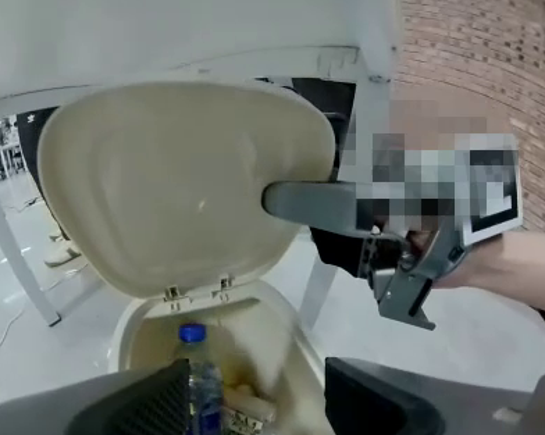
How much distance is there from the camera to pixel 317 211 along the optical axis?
0.14m

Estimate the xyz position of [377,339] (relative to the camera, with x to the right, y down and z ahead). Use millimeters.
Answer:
(403, 438, 655)

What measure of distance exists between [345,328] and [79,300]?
3.447 ft

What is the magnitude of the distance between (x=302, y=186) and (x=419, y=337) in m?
0.93

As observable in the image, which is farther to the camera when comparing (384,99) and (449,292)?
(449,292)

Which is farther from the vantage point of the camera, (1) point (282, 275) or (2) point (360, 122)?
(1) point (282, 275)

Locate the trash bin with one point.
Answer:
[292,382]

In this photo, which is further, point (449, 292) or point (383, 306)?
point (449, 292)

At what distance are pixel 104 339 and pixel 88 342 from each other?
61mm

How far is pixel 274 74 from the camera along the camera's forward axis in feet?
1.23

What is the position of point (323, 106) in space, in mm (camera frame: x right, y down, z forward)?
(301, -665, 1208)

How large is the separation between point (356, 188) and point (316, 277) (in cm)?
33.3

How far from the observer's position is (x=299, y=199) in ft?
0.46

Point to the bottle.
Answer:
[202,400]

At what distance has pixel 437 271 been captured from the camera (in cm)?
12.0

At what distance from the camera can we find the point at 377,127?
300 mm

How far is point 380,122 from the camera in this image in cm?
29.6

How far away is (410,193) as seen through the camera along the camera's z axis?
0.12 meters

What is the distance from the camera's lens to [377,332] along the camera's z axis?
684mm
